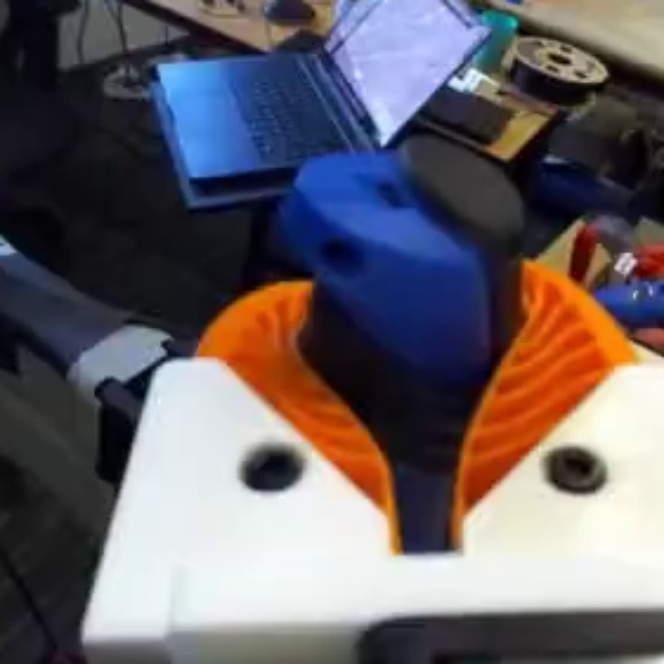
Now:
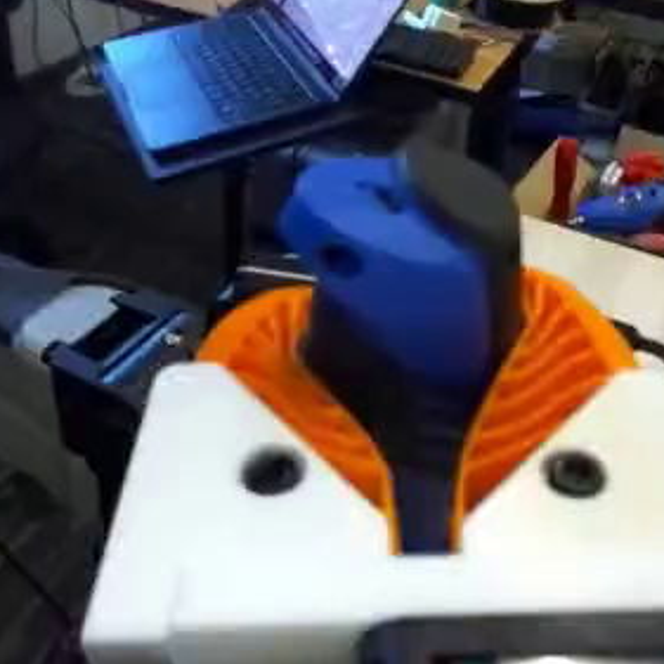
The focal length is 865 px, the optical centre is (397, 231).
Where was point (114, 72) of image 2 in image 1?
[164, 94]
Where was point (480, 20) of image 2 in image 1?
[518, 89]
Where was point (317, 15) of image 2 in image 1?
[367, 70]
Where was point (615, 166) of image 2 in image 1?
[630, 256]
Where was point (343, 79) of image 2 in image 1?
[383, 135]
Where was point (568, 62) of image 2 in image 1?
[593, 136]
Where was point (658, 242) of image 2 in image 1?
[662, 339]
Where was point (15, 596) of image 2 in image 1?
out of view
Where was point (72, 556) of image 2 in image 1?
[42, 553]
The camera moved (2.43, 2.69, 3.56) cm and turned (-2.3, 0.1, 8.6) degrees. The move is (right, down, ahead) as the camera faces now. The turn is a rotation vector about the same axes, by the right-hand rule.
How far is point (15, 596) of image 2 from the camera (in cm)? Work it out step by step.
Match in image 1: out of view, so can't triangulate
Depth by eye ≈ 140.2 cm
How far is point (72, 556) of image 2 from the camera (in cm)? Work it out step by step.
Match in image 1: (42, 553)
Lens distortion: small
Without the rotation = (42, 553) rotated by (2.3, -0.1, -8.6) degrees = (94, 563)
Disparity in x = 94 − 72 = 22 px
Pixels from centre = 94 − 397 = -303 px
Depth = (focal length × move right − pixels from centre × move ahead) ÷ disparity = (865 × 2.43 − (-303) × 3.56) ÷ 22 = (2101.95 − (-1078.68)) ÷ 22 = 3180.63 ÷ 22 = 144.6 cm
